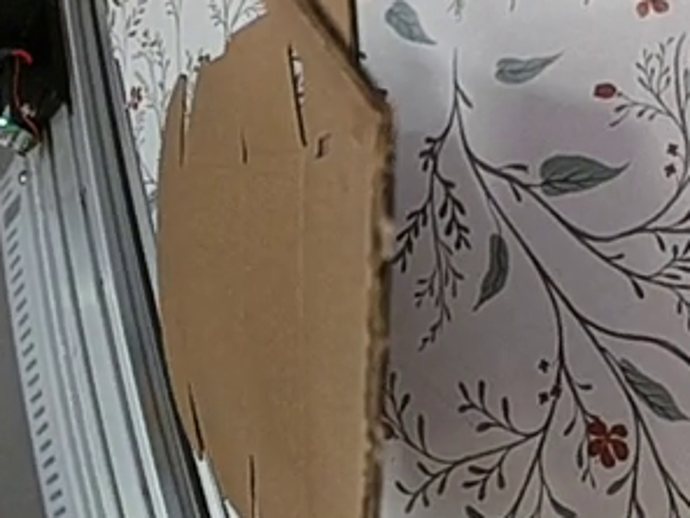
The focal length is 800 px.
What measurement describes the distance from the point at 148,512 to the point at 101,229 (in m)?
0.165

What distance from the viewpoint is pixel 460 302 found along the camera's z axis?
283mm

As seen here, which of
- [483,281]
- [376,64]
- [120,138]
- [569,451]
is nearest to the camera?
[569,451]

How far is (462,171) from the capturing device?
289 millimetres

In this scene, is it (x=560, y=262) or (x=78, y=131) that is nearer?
(x=560, y=262)

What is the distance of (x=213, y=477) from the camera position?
1.195 feet

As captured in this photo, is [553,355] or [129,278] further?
[129,278]

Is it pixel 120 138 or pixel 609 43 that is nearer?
pixel 609 43

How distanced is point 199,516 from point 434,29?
0.825ft

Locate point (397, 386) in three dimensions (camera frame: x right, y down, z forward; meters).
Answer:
(0.020, 0.048, 0.299)

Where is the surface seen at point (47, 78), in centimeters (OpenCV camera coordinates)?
(-20.3, -12.5, 51.1)

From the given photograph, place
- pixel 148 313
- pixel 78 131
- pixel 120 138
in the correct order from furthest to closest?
pixel 78 131 → pixel 120 138 → pixel 148 313

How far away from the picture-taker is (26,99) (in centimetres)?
51.5

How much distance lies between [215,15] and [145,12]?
0.073m

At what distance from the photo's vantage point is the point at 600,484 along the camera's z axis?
23.9 centimetres

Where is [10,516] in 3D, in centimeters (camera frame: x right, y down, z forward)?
(-23.3, 17.8, 50.1)

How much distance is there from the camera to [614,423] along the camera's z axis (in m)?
0.239

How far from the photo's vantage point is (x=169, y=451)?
0.393 metres

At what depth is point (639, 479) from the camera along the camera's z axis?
0.230m

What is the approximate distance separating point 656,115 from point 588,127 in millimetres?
24

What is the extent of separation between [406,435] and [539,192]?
10.2 centimetres

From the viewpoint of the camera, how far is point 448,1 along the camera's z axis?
11.86 inches

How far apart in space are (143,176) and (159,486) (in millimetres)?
167
